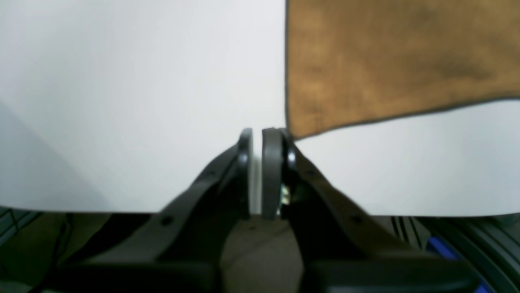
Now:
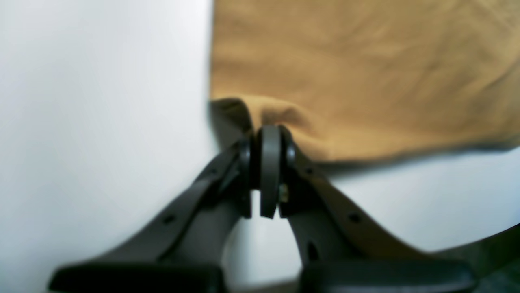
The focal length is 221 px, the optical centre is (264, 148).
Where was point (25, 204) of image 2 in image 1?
[111, 110]
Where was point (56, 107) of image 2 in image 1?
[122, 22]
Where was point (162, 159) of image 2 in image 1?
[210, 72]
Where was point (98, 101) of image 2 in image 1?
[152, 13]
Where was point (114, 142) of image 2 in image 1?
[168, 55]
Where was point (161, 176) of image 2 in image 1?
[210, 89]
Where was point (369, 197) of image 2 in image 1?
[453, 130]
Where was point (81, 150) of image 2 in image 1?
[144, 63]
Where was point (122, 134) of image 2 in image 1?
[174, 47]
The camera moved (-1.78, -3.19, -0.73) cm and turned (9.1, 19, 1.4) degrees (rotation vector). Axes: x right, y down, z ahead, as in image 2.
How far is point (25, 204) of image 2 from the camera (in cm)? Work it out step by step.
In image 1: (111, 110)
Lens distortion: too large to triangulate
Estimated depth ≈ 11.6 cm
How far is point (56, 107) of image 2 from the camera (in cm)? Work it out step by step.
In image 1: (122, 22)
Lens distortion: small
With the camera's turn undone = (122, 22) rotated by (-9.1, -19, -1.4) degrees = (3, 37)
Disparity in y = 37 − 107 = -70 px
Pixels from centre = 37 − 148 = -111 px
Depth = (focal length × move down − pixels from centre × move ahead) / disparity = (221 × (-3.19) − (-111) × (-0.73)) / (-70) = (-704.99 − 81.03) / (-70) = -786.02 / (-70) = 11.2 cm
